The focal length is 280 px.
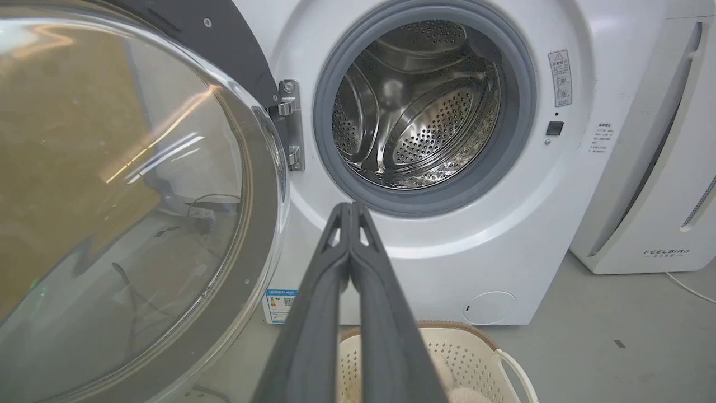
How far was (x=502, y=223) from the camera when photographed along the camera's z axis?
1.600 ft

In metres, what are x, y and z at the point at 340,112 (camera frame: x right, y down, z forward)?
(-0.038, -0.228, 0.766)

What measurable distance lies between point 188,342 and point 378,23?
0.430m

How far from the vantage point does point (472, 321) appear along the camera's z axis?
60.0 cm

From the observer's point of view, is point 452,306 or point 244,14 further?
point 452,306

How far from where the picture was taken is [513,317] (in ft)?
1.953

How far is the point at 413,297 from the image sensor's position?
1.835ft

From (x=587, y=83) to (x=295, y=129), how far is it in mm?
427

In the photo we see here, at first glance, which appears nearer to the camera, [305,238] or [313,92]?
[313,92]

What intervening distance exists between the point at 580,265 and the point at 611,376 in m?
0.369

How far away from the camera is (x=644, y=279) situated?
75.1 cm

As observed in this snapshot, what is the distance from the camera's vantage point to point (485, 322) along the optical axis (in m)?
0.605

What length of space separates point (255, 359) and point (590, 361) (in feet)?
2.364

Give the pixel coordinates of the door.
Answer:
(123, 184)

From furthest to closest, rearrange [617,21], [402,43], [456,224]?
[402,43]
[456,224]
[617,21]

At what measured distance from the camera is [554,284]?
2.477 ft

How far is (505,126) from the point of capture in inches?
17.03

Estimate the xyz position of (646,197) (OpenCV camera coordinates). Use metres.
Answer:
(0.712, 0.009, 0.622)
